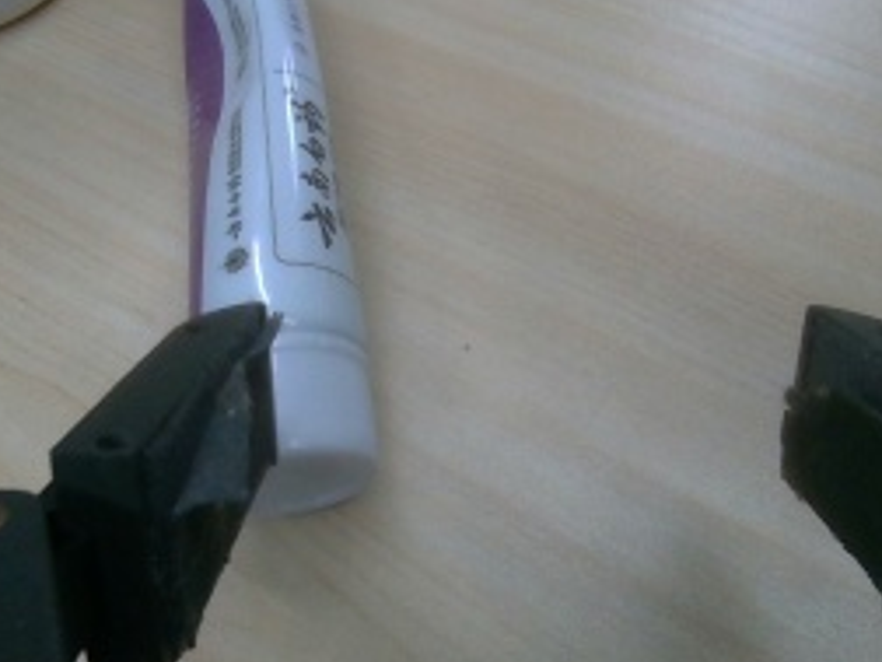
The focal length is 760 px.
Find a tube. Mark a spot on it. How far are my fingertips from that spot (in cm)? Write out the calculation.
Where the fingertips would meet: pixel (520, 341), depth ~ 11.2 cm
Tube: pixel (267, 232), depth ~ 12.3 cm
Ahead = object depth - fingertip depth = 12.3 - 11.2 = 1.1 cm
Right of the fingertips ~ -4.0 cm
Down from the fingertips ~ -1.7 cm
Distance = sqrt(ahead**2 + right**2 + down**2) = sqrt(1.1**2 + (-4.0)**2 + (-1.7)**2) = 4.5 cm
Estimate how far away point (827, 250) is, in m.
0.154
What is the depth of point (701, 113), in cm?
17.5
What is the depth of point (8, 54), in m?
0.199
